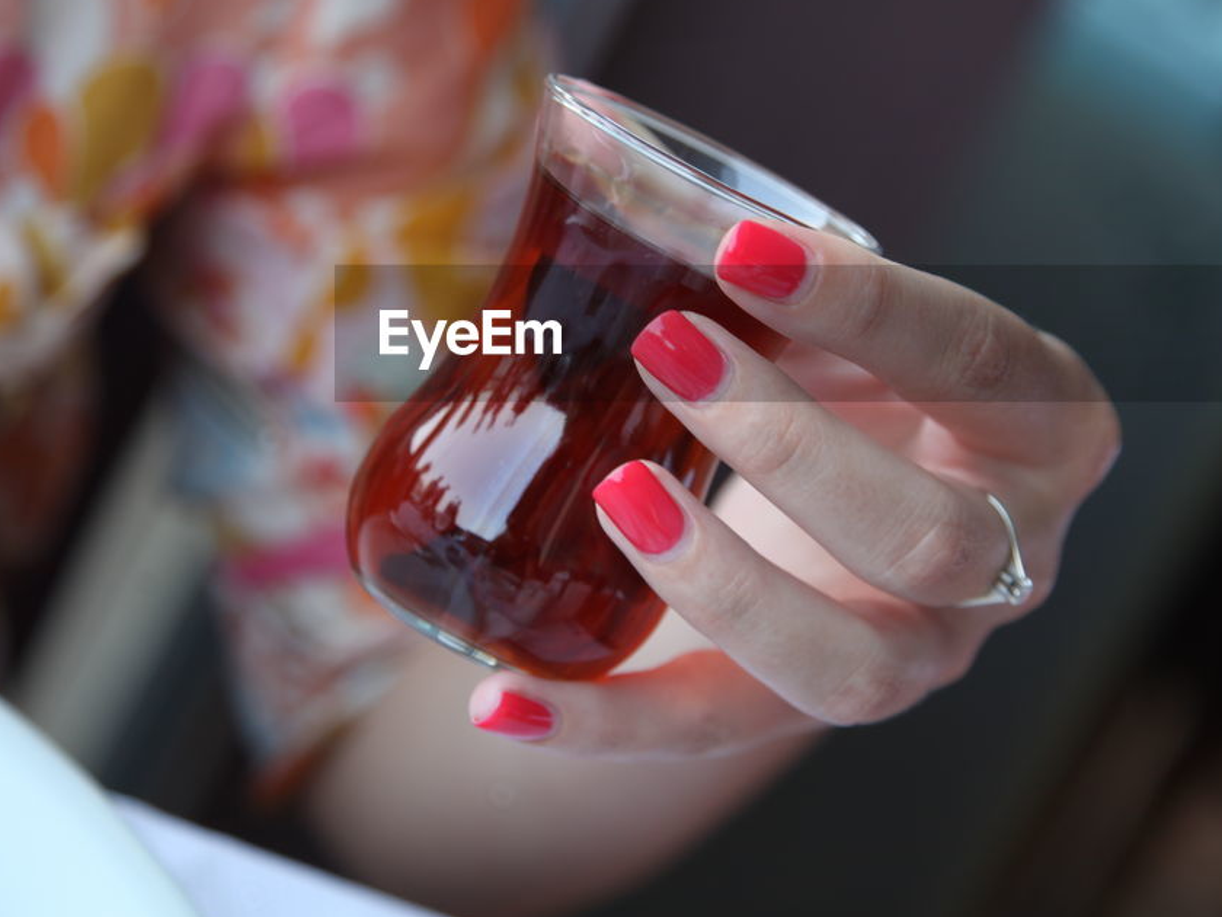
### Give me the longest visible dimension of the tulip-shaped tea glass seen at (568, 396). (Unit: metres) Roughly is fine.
around 0.08 metres

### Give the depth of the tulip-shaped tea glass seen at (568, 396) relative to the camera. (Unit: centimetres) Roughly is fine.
It's 37 centimetres away.

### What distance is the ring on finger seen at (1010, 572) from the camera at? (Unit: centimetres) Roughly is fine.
I'd estimate 38 centimetres.

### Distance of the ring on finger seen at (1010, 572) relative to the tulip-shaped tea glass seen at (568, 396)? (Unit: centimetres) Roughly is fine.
The distance is about 8 centimetres.

